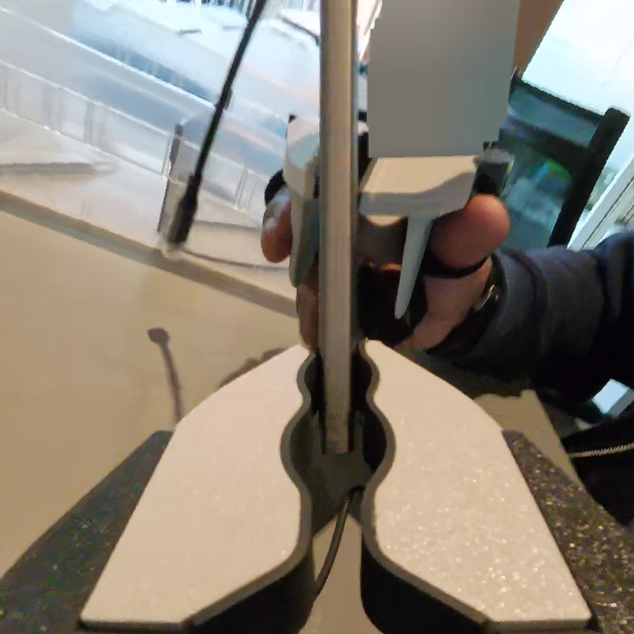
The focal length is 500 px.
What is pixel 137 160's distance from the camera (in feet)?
1.094

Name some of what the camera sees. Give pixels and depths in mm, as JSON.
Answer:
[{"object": "hub", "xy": [336, 184], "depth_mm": 119}]

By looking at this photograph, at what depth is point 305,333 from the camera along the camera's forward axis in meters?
0.263

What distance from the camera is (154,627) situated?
0.189 feet

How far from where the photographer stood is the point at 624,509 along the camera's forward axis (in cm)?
32.1

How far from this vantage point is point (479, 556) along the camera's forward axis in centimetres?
6.5

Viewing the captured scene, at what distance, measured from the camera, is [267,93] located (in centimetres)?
50.6

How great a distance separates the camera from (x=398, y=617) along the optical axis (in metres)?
0.064

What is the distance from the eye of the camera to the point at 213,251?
389 millimetres

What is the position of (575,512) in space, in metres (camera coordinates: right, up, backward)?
(0.040, -0.030, -0.071)
